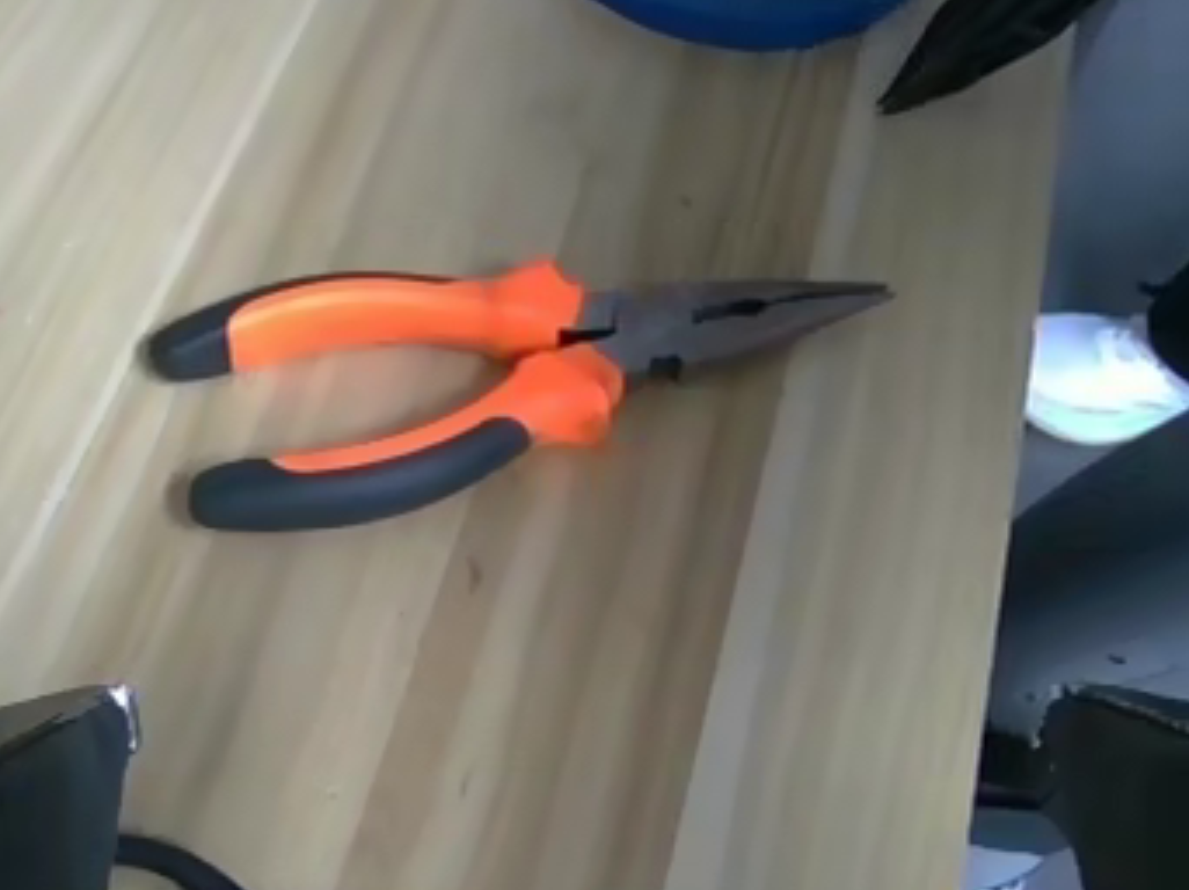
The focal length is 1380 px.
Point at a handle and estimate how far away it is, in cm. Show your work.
Position in the image: (561, 398)
Opposite edges: (206, 526), (623, 380)
Span in pixels = √((623 - 206)² + (526 - 380)²) = 442 px
Actual span ≈ 9.0 cm
Distance from the camera = focal length × actual span / span in pixels = 1380 × 9.0 / 442 = 28.1 cm
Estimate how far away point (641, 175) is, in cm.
32.8
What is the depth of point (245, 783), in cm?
25.3
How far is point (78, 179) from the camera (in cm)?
31.2
